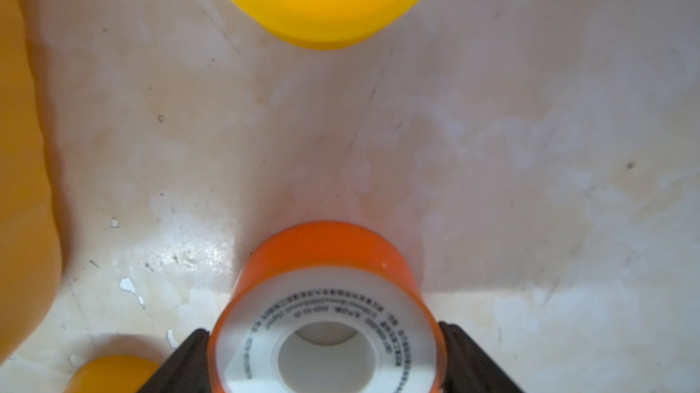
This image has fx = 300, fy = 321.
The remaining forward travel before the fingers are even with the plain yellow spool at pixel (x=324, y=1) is 0.9 centimeters.
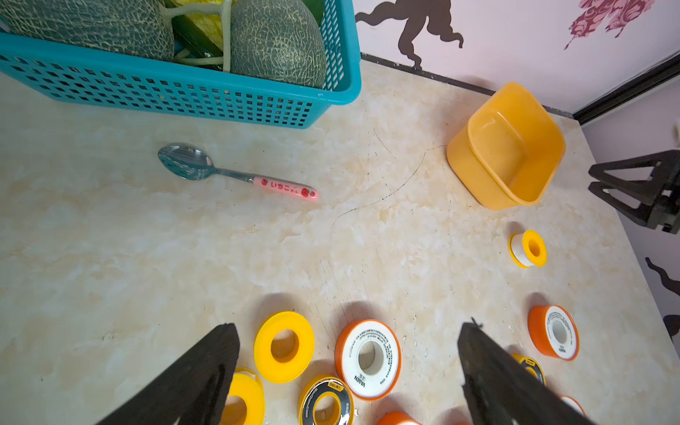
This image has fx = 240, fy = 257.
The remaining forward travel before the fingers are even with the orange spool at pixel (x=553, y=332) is 17.5 centimeters.
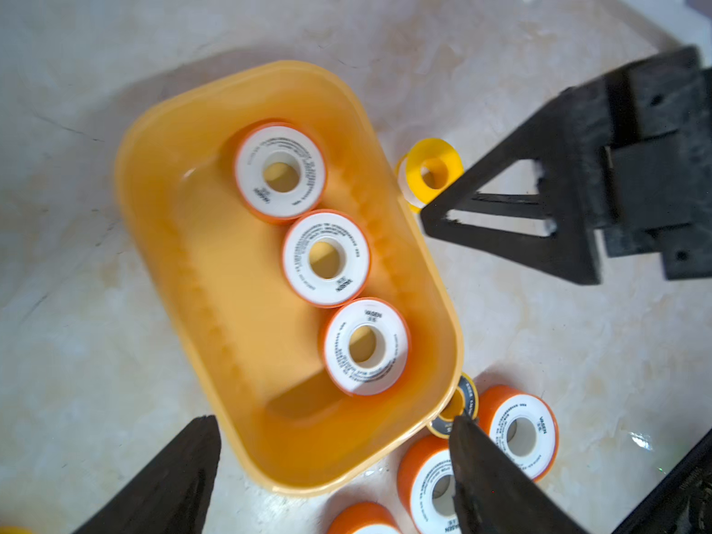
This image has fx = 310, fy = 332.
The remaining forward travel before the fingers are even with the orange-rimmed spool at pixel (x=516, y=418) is 11.6 centimeters.
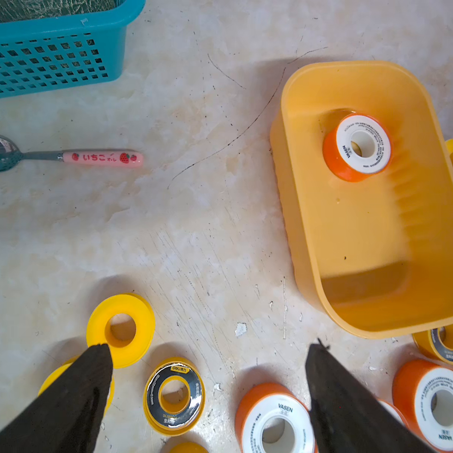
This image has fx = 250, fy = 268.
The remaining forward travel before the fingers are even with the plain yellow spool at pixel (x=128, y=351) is 8.5 centimeters.
